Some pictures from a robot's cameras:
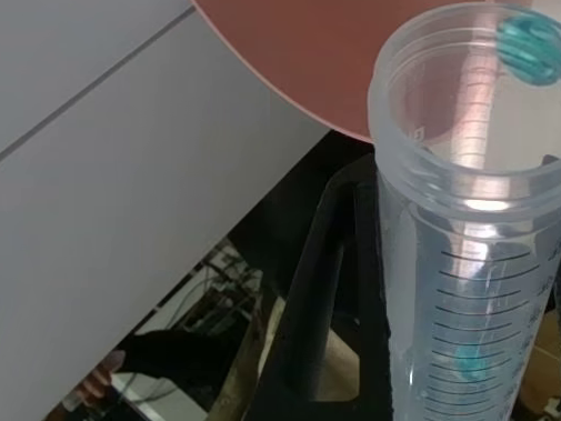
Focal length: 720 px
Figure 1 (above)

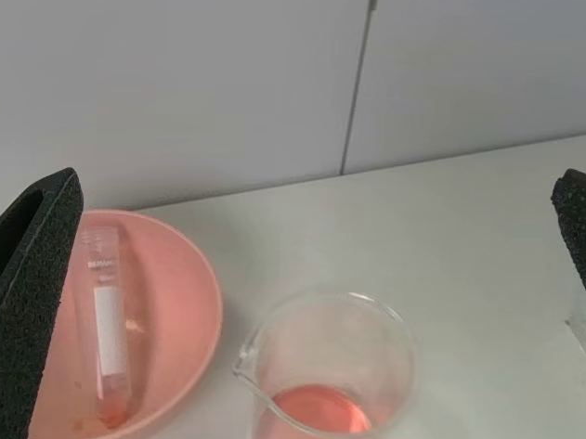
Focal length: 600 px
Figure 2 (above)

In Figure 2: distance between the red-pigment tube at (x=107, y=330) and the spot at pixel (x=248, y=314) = 4.1 inches.
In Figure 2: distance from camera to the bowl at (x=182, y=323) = 14.5 inches.
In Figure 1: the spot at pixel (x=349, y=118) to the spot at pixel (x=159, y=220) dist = 14.3 inches.
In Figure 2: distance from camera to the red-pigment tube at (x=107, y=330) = 13.7 inches.
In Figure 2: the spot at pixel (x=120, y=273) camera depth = 15.1 inches.
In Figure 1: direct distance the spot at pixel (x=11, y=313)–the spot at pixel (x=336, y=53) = 13.2 inches.
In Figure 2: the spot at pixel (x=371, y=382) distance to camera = 13.8 inches.
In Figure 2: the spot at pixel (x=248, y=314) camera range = 16.5 inches.
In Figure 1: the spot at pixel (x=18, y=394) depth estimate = 23.9 inches.
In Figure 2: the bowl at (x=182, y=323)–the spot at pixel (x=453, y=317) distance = 7.6 inches.
